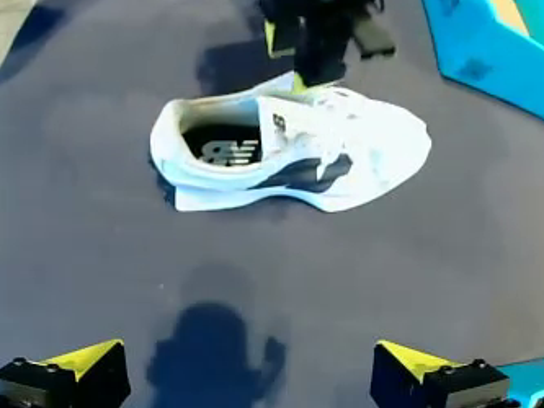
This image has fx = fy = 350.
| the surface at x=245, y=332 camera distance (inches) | 12.7 |
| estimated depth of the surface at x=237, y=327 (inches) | 12.7 |
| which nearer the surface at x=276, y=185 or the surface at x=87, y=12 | surface at x=276, y=185 |
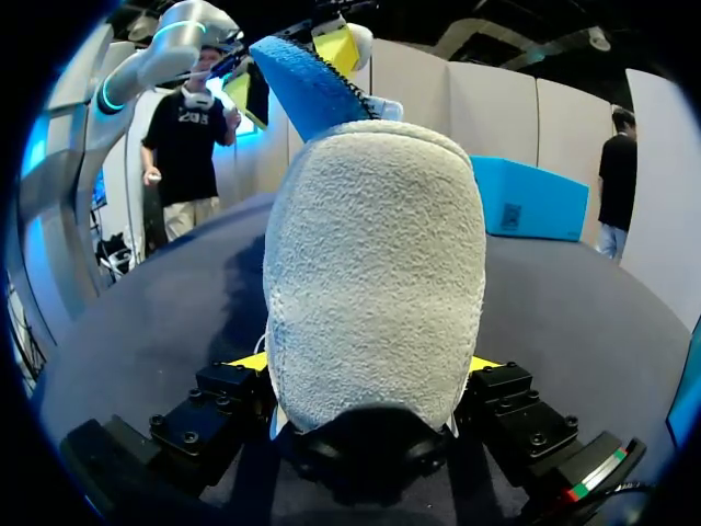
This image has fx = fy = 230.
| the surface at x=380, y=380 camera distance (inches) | 2.1 |
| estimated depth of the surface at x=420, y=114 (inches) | 56.3 |
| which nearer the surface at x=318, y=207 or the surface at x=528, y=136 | surface at x=318, y=207 |
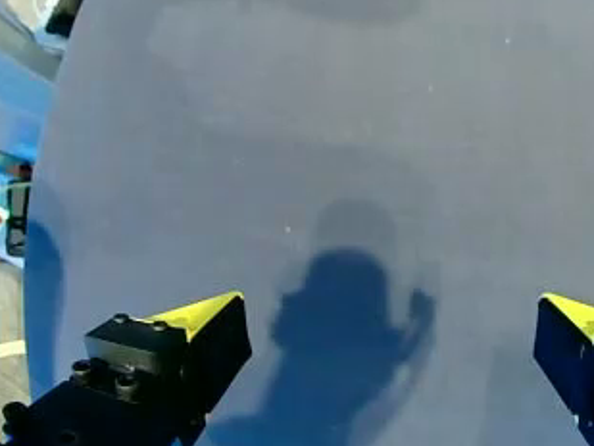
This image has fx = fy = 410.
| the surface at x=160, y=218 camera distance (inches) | 14.5 |
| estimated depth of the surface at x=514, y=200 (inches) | 12.6 |
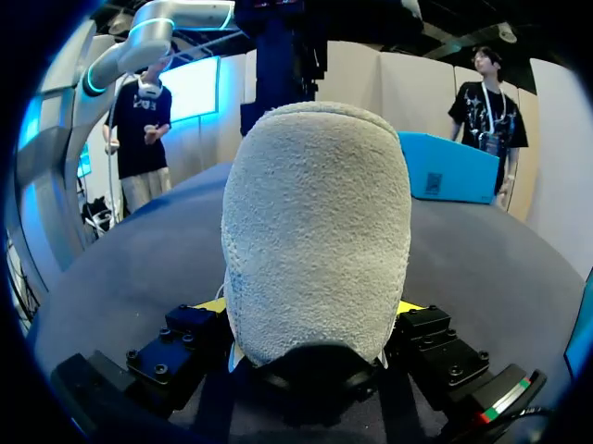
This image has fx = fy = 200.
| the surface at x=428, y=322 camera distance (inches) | 2.4 |
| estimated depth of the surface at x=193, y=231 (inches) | 9.4 |
